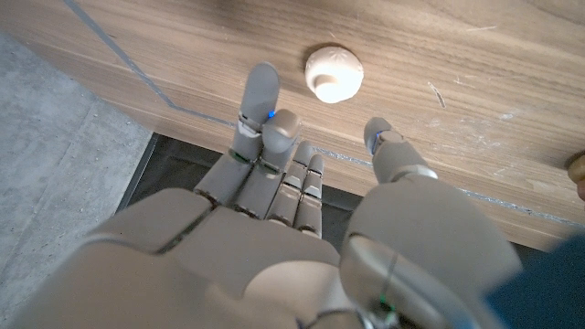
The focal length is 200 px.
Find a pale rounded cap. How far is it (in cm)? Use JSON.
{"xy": [334, 69], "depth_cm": 16.0}
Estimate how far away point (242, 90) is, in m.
0.258
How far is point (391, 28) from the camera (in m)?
0.136
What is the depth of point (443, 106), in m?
0.186
